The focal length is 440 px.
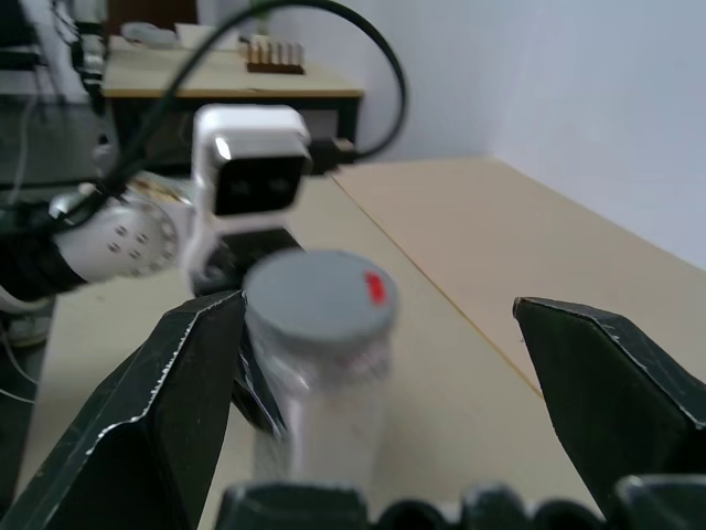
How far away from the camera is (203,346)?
75 millimetres

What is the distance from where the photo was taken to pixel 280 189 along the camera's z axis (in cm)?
20.1

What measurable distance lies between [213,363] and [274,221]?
148 mm

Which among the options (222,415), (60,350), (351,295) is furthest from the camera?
(60,350)

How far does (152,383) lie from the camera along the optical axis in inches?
2.43

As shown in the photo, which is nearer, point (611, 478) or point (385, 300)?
point (611, 478)

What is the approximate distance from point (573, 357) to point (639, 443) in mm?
18

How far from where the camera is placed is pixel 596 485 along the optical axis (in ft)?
0.24

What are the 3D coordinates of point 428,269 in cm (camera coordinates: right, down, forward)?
(10.0, 0.7, 53.1)

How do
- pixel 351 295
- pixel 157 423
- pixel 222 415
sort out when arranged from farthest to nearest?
pixel 351 295 → pixel 222 415 → pixel 157 423

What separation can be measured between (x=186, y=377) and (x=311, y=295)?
0.07m

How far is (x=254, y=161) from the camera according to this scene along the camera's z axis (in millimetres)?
182

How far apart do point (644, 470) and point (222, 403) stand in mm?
71

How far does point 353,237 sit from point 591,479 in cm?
51.3

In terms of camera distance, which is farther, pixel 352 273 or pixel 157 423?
pixel 352 273

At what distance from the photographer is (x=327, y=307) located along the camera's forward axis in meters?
0.14

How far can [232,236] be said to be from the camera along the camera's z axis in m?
0.21

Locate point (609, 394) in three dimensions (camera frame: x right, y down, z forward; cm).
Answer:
(4.3, 2.2, 7.0)

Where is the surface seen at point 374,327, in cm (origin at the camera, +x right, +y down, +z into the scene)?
(0.8, 2.0, 13.4)

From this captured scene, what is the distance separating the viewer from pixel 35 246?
0.829 ft

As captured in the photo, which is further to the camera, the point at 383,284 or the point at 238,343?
the point at 383,284

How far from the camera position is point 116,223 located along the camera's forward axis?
0.25 m
